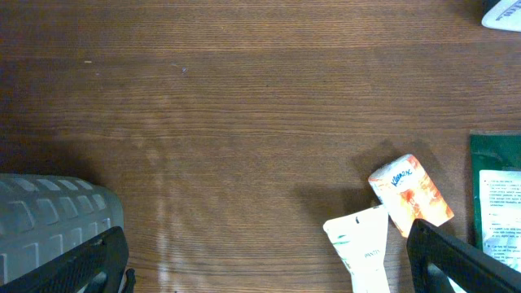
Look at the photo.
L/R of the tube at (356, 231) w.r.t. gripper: right
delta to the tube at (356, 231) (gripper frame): 9.7 cm to the right; 12.1 cm down; 13.0 cm forward
